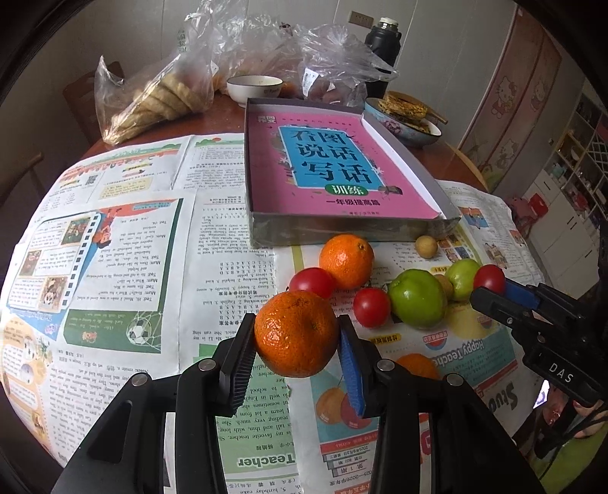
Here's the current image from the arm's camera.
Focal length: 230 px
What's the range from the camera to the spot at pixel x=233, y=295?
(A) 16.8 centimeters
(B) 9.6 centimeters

A

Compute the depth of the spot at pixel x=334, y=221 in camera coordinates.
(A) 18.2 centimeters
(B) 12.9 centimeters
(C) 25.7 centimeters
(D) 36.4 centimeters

A

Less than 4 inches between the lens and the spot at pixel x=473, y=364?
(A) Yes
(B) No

B

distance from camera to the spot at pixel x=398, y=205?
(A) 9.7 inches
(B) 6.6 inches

A

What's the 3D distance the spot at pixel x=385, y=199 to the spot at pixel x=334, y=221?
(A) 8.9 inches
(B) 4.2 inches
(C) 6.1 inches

B

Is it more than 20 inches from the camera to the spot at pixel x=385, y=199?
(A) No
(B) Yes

A

